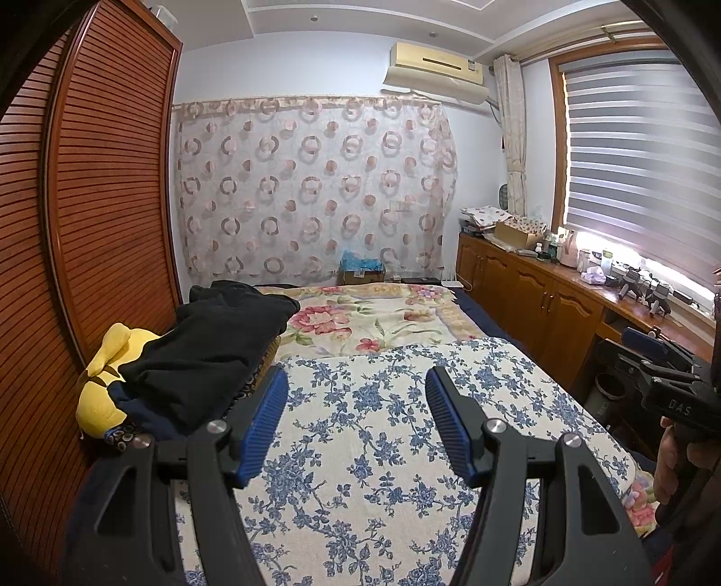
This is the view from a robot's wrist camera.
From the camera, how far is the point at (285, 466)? 0.29 m
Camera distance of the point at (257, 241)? 2.03 m
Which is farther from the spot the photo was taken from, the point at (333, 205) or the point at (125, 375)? the point at (333, 205)
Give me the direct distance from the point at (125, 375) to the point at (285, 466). 0.24 m
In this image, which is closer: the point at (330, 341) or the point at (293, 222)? the point at (330, 341)
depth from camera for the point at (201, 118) 1.54 m
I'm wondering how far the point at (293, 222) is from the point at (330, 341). 1.29 m
